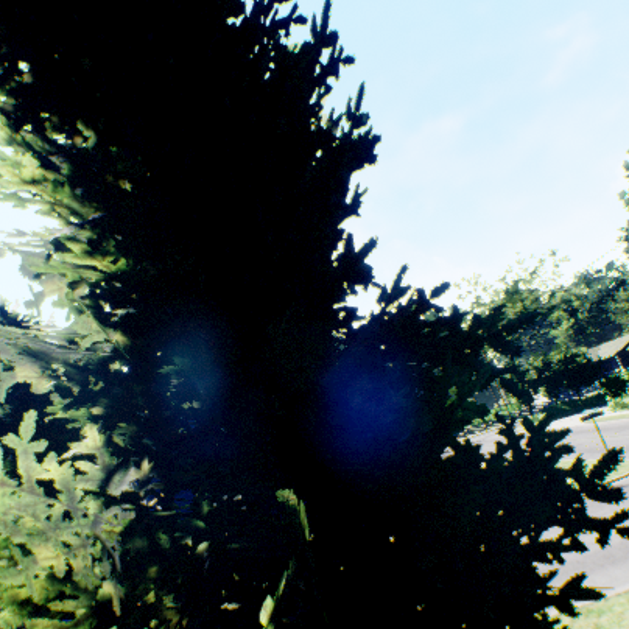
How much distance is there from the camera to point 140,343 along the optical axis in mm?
5254

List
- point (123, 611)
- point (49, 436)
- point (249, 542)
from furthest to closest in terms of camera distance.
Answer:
point (49, 436), point (123, 611), point (249, 542)

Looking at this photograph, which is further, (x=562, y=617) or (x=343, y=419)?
(x=562, y=617)

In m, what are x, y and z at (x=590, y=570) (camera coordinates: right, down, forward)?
(6.26, 5.90, 11.33)

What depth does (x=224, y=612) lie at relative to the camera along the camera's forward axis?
12.4 ft

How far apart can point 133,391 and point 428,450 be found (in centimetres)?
300

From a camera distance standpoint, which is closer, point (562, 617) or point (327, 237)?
point (327, 237)

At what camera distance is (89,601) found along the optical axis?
14.4 feet

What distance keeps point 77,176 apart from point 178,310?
1.64m

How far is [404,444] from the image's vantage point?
13.2 feet

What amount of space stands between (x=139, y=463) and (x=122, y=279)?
2.03 metres

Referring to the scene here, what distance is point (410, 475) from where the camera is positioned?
406 cm

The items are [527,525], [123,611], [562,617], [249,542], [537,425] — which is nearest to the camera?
[249,542]

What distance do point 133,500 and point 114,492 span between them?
19.0 inches

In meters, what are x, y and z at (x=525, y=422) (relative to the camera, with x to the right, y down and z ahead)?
(2.67, 1.44, 6.56)

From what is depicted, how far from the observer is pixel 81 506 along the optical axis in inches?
158

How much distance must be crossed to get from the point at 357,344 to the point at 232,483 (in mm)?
2016

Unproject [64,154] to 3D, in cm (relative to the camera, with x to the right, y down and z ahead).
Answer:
(-348, -216, 692)

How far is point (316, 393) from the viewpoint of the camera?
217 inches

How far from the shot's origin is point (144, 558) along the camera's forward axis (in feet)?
14.0

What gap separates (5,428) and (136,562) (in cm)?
2039

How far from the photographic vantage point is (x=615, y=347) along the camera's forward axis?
84.6 metres
